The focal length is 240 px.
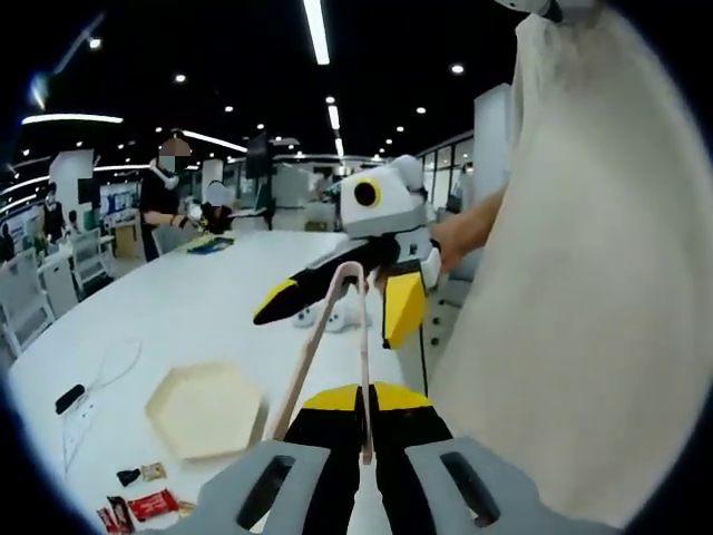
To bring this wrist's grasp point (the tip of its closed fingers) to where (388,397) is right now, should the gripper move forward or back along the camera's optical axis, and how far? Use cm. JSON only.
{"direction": "back", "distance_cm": 3.2}

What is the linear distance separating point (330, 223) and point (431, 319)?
3542 mm

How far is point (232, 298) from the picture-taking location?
65.6cm

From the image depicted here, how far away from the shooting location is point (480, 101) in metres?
2.05

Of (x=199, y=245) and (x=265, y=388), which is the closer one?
(x=265, y=388)

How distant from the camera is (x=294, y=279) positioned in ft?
0.65

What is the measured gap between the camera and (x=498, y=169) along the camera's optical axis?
1910 mm

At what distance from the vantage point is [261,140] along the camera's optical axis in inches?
64.23

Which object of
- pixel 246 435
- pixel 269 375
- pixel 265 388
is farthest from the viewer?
pixel 269 375

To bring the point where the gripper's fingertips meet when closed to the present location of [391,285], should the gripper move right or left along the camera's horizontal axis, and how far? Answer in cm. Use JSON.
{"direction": "right", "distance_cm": 2.4}

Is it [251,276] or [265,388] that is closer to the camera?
[265,388]

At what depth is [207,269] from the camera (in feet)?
2.83

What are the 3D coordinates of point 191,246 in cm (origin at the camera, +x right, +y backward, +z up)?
(-104.4, -117.5, 16.2)

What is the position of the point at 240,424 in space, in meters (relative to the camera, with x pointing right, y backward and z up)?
(-0.182, -0.269, -0.227)

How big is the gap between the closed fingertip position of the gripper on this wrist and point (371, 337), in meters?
0.43

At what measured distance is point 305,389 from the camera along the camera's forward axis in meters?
0.37

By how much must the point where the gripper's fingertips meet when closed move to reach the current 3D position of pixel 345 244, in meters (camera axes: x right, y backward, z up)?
(-0.012, -0.111, 0.079)

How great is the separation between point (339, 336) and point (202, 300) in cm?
45.5

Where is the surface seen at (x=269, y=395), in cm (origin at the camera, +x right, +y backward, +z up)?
(-15.7, -34.3, -20.8)

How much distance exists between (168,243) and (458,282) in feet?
7.11

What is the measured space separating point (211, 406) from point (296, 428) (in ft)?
1.15

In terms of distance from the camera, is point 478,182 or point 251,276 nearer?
point 251,276

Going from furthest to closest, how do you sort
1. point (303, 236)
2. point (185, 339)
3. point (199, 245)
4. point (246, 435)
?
point (303, 236), point (199, 245), point (185, 339), point (246, 435)

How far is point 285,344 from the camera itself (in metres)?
0.48

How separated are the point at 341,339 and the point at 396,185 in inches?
15.89

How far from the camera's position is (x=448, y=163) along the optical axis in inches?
166.27

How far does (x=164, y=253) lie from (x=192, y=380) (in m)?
1.18
